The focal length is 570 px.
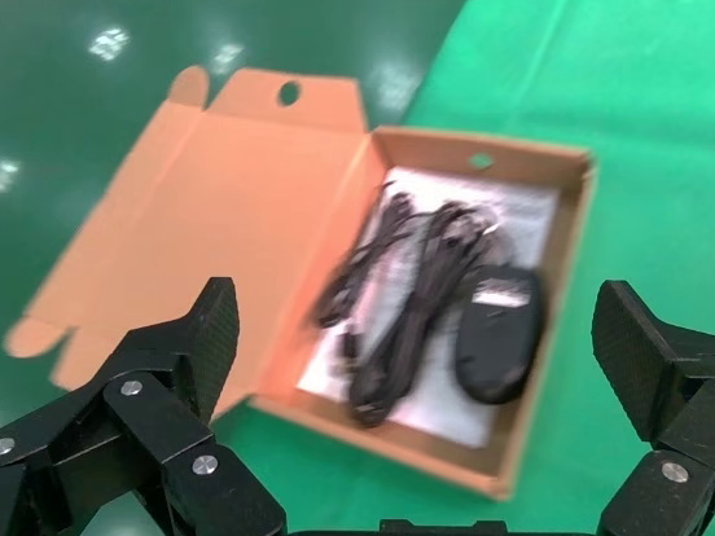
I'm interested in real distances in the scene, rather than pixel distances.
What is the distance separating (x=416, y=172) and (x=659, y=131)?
0.684 feet

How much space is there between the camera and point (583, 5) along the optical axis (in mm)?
552

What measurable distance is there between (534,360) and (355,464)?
0.154 metres

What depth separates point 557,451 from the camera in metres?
0.372

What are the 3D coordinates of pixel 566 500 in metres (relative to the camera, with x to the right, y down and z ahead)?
(0.135, 0.150, 0.357)

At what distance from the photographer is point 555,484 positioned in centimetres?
36.3

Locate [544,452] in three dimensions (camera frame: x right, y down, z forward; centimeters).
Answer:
(12.6, 12.5, 37.5)

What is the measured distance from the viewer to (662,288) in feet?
1.313

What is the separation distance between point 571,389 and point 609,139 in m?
0.224

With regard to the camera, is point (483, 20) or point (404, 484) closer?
point (404, 484)

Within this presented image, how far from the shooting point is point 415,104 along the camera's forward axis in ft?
1.855

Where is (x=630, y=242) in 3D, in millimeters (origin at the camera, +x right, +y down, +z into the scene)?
(211, -20, 424)

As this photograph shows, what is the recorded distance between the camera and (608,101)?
1.610ft

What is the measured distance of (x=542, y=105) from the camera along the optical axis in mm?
513

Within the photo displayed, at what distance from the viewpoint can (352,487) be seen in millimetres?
415

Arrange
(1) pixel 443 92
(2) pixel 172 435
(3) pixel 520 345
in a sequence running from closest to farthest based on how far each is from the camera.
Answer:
(2) pixel 172 435
(3) pixel 520 345
(1) pixel 443 92

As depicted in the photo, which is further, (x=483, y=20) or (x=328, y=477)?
(x=483, y=20)

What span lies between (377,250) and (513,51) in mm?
264

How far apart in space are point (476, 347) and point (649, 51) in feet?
1.106

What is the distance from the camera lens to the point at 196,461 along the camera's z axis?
0.089 metres

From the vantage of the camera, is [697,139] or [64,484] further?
[697,139]

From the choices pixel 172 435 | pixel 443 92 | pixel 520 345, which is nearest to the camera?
pixel 172 435
